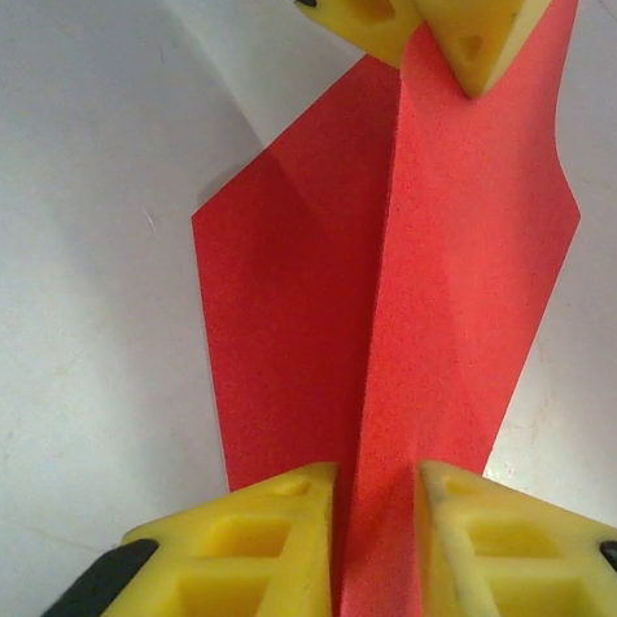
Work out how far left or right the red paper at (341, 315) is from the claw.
0.9 centimetres left

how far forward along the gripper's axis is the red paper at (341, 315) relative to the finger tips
4.3 centimetres

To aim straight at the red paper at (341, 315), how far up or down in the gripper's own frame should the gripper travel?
1.3 centimetres up

